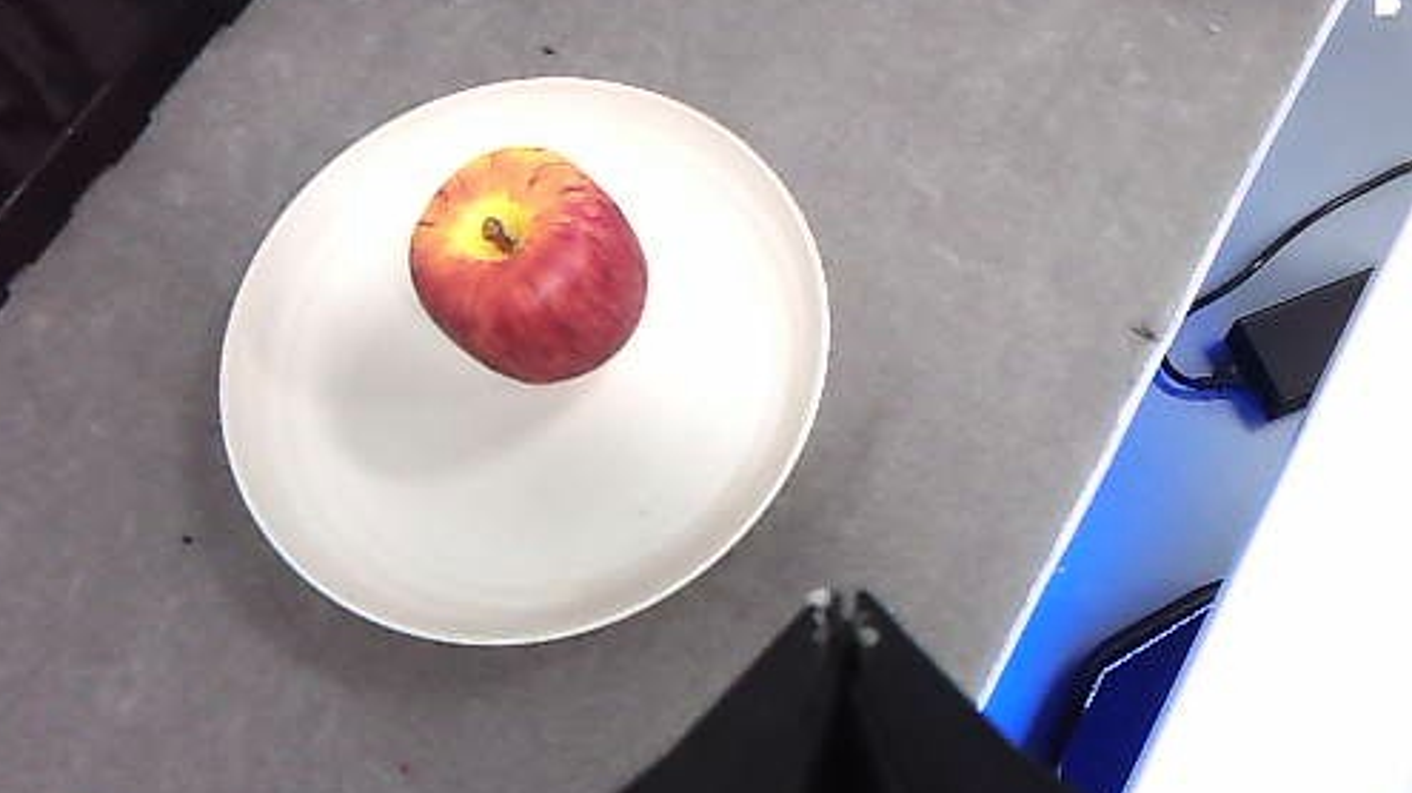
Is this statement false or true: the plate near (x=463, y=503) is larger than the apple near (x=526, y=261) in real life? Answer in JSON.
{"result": "true"}
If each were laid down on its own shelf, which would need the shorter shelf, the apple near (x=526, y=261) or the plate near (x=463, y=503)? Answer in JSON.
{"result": "the apple"}
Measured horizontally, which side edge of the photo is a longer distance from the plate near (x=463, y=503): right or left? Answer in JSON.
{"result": "right"}
